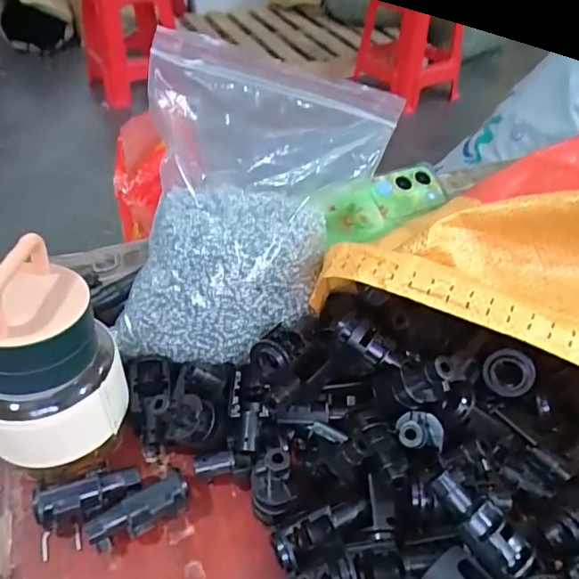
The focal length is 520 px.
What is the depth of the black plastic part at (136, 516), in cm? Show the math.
Edge pixels: (88, 541), (187, 483)
Physical span ~ 6.1 cm
Span in the image = sqrt((187 - 88)**2 + (541 - 483)**2) = 115 px
Depth = focal length * physical span / span in the image = 520 * 6.1 / 115 = 27.6 cm
